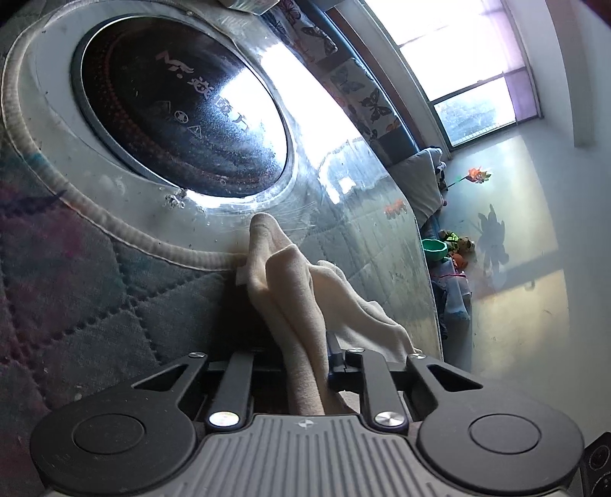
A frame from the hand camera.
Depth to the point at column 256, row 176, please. About 22 centimeters.
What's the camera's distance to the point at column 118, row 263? About 11 centimeters.
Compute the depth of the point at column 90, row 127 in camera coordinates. About 11 centimeters.
